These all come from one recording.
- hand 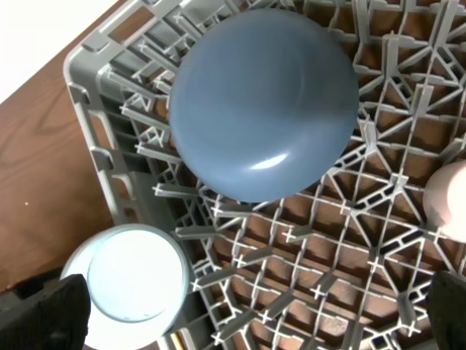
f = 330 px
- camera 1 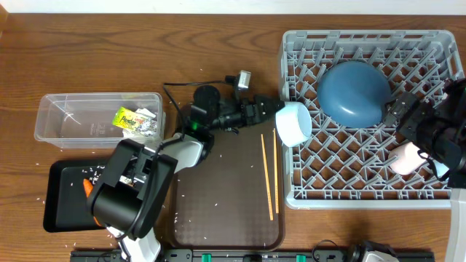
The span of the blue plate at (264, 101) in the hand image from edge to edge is 18.4 centimeters.
